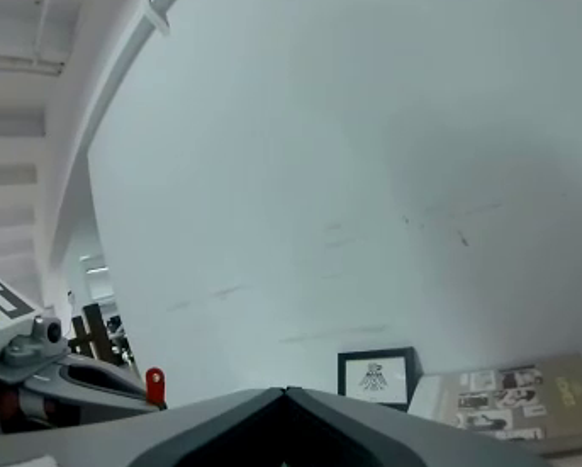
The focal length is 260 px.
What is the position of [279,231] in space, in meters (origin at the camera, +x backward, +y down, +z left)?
(-0.558, -0.004, 0.026)

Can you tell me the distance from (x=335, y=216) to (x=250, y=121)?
1.006 ft

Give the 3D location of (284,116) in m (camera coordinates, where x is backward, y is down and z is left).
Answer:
(-0.530, -0.249, 0.014)

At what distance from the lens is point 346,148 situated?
18.15 inches

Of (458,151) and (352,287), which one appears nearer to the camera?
(458,151)

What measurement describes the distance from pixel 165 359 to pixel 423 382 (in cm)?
102.1

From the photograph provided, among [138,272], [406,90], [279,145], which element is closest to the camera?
[406,90]

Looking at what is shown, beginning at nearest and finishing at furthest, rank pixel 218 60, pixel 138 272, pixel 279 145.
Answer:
1. pixel 279 145
2. pixel 218 60
3. pixel 138 272

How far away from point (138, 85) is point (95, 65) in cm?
58.7

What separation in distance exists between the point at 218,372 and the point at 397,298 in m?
0.633

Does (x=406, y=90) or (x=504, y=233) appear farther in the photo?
(x=406, y=90)

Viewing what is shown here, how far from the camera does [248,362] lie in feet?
2.141

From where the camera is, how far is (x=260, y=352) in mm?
620

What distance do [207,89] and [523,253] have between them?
795mm

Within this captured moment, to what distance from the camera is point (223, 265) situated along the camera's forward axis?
0.673m

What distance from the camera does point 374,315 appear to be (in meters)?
0.448

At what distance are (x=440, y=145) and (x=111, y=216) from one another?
1386mm

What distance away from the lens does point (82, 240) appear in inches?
103.51

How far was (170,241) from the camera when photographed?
0.821 meters

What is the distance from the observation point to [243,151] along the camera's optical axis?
0.600 m

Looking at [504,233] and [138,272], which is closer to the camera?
[504,233]

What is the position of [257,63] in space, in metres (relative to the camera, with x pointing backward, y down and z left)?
(-0.560, -0.403, 0.078)

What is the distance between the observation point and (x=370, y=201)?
443 mm
